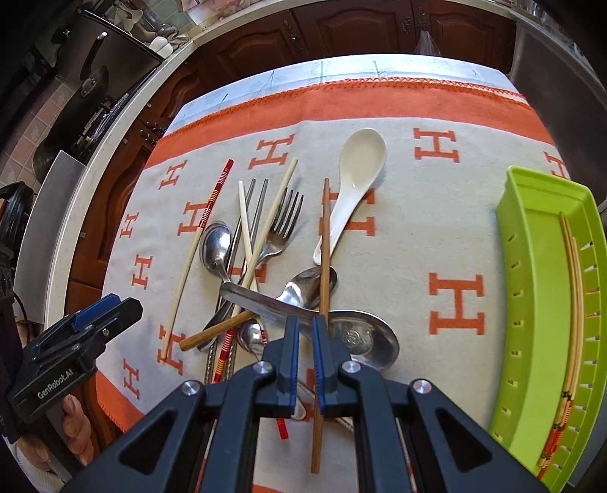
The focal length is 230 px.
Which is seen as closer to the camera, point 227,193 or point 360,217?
point 360,217

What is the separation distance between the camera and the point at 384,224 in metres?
0.174

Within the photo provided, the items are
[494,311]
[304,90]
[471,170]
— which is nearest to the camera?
[494,311]

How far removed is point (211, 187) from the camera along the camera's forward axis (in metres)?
0.251

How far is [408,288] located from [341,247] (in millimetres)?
61

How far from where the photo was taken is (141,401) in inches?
7.87

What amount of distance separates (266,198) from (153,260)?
0.558 feet

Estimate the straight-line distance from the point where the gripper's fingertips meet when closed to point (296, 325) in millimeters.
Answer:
21

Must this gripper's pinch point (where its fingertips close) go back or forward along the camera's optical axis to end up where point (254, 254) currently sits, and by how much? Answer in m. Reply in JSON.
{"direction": "forward", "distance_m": 0.058}

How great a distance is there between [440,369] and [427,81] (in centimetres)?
32.9

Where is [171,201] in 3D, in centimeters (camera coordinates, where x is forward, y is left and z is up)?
(27.3, 18.1, 8.2)

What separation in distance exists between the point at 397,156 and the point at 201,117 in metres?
0.352

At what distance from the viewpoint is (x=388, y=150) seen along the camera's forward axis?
19.2cm

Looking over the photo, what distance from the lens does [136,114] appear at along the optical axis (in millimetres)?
361

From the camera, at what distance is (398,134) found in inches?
7.61

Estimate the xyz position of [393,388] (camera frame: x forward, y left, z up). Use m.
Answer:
(0.070, -0.032, -0.046)

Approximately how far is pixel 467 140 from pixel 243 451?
0.279m

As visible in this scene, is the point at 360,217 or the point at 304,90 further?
the point at 304,90

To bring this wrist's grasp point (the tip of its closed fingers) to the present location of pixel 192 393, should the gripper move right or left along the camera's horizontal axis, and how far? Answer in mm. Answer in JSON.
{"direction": "left", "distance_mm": 39}

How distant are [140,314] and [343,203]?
0.608 ft

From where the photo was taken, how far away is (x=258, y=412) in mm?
67

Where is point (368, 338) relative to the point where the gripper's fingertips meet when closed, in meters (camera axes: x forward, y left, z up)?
(0.021, -0.044, -0.017)

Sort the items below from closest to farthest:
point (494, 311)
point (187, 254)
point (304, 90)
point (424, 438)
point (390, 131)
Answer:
point (424, 438), point (494, 311), point (390, 131), point (187, 254), point (304, 90)

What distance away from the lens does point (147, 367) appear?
0.209 meters

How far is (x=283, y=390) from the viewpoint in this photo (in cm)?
7.1

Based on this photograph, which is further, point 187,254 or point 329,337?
point 187,254

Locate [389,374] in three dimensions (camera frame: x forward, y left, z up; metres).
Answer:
(0.141, -0.059, -0.079)
